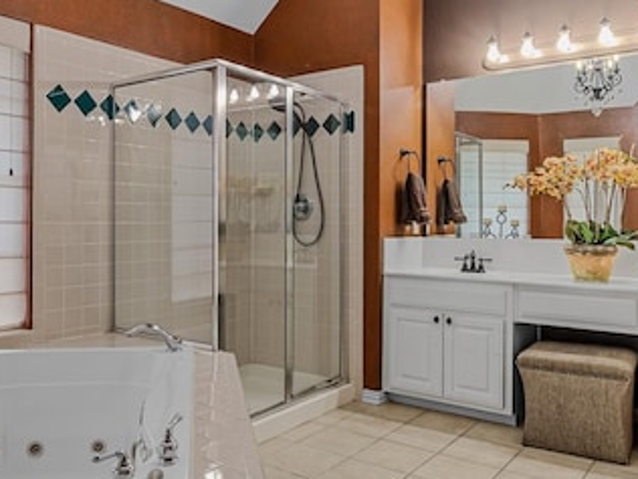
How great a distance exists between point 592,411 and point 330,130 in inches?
79.3

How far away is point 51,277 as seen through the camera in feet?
9.73

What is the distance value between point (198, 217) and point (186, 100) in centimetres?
61

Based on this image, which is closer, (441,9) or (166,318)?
(166,318)

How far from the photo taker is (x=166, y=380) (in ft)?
6.84

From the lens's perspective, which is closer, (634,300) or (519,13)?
(634,300)

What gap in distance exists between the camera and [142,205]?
10.7 ft

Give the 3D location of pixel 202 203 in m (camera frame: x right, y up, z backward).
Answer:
(-0.59, 0.19, -3.09)

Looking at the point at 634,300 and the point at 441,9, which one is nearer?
the point at 634,300

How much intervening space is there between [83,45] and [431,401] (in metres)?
2.70

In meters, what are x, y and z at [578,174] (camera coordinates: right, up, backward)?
(1.38, 0.36, -3.43)

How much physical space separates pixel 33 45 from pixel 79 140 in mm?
505

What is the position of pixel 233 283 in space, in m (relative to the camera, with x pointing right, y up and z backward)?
(-0.46, -0.23, -3.24)

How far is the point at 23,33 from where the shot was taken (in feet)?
9.19

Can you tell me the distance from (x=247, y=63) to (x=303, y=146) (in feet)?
3.01

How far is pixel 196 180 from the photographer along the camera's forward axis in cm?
312

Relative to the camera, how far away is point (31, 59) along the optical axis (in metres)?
2.86

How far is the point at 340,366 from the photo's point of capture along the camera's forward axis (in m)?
3.82

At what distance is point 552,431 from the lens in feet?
10.0

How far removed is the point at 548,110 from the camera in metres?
3.58

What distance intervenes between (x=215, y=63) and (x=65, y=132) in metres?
0.83
